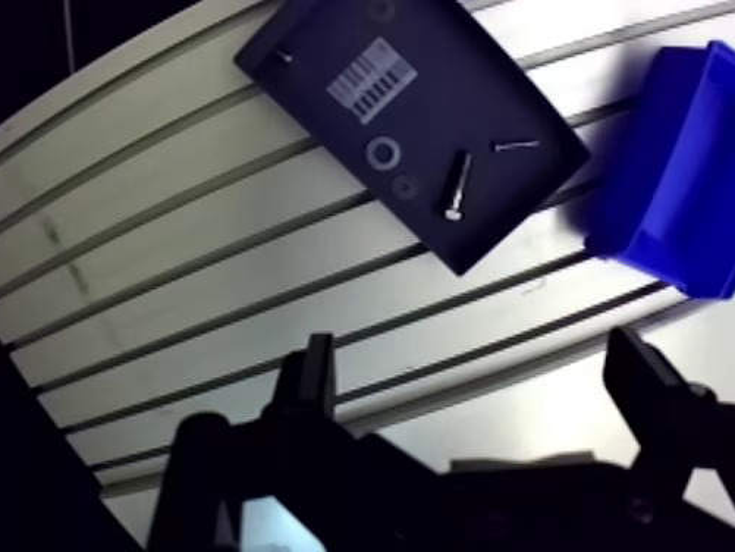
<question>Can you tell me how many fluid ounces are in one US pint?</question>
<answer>16 fluid ounces.</answer>
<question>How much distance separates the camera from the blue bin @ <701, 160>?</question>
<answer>Approximately 37.4 centimeters.</answer>
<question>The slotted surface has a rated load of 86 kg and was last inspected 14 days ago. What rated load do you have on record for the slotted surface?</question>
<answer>The slotted surface has a rated load of 86 kg.</answer>
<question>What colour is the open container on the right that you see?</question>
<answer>Bright blue.</answer>
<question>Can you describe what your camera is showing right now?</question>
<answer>My gripper's dark fingers are in front of a pale slotted surface, on which sit a shallow tray of small metal hardware and an open plastic container.</answer>
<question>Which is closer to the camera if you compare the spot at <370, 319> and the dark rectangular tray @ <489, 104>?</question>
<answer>The dark rectangular tray @ <489, 104>.</answer>
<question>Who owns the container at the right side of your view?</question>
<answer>I can't tell who owns it from the image.</answer>
